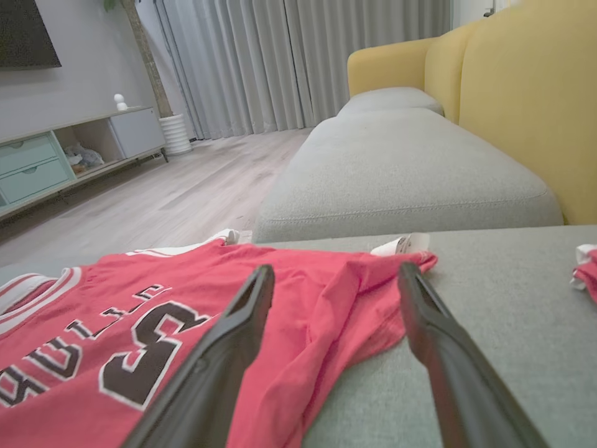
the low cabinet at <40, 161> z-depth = 76.5 inches.
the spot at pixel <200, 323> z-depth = 9.5 inches.
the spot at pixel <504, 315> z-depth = 7.8 inches.
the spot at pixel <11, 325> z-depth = 11.5 inches.
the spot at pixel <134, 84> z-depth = 121.6 inches.
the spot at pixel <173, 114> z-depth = 128.3 inches.
